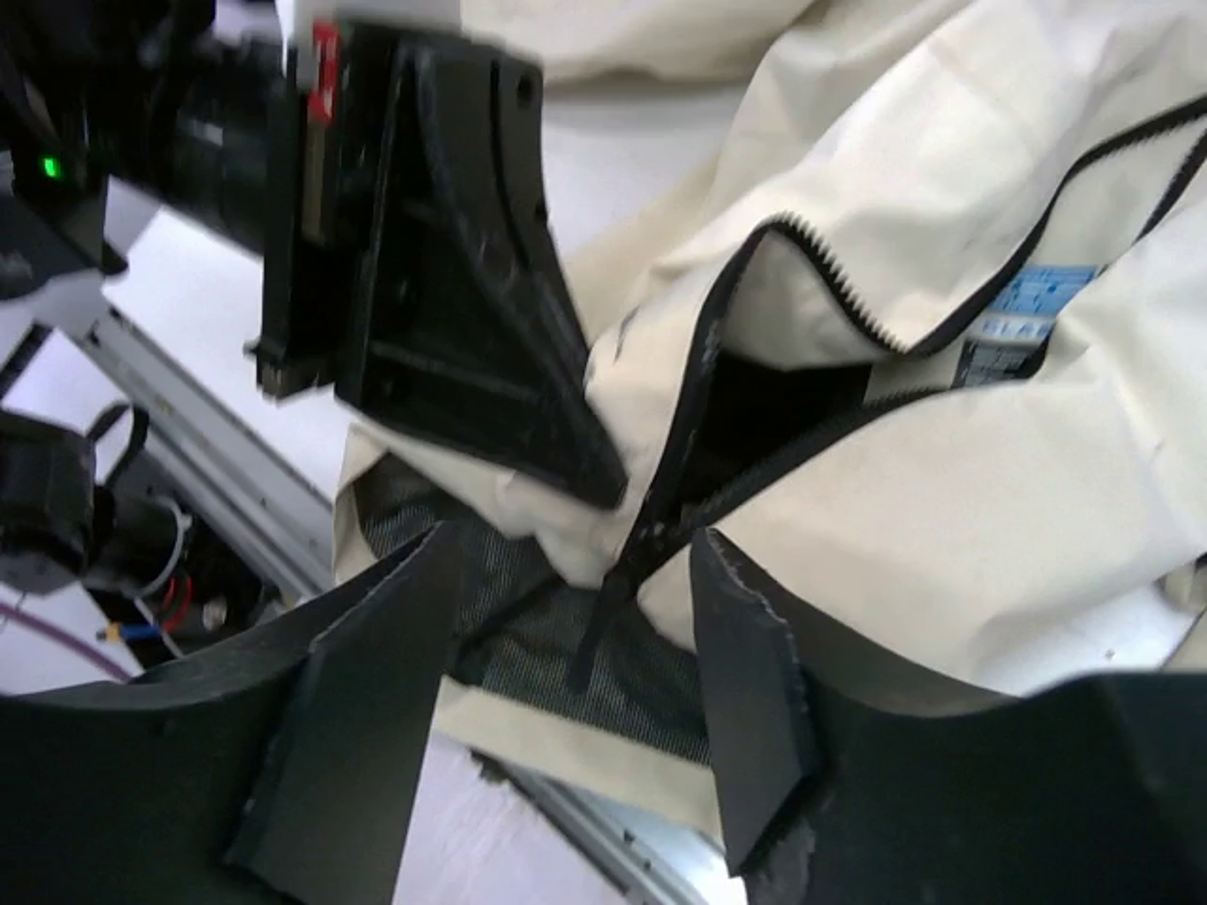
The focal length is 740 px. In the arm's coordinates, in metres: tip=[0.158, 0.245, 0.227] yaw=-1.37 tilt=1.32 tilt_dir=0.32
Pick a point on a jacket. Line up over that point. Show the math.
Jacket: pixel (981, 491)
Where the gripper would land: (679, 612)
Gap right in the picture ≈ 0.084 m
Gap up in the picture ≈ 0.033 m
Picture right, in the arm's axes = (cos(yaw), sin(yaw)) = (cos(-1.37), sin(-1.37)) = (0.199, -0.980)
Picture up, in the arm's axes = (-sin(yaw), cos(yaw)) = (0.980, 0.199)
Move = gap right * picture right + gap up * picture up = 0.084 * (0.199, -0.980) + 0.033 * (0.980, 0.199) = (0.049, -0.076) m
Goal = tip + move = (0.158, 0.245) + (0.049, -0.076) = (0.207, 0.169) m
Length of the move = sqrt(0.049^2 + (-0.076)^2) = 0.090 m
Lined up to begin with (within 0.02 m)? 0.090 >= 0.02, so no
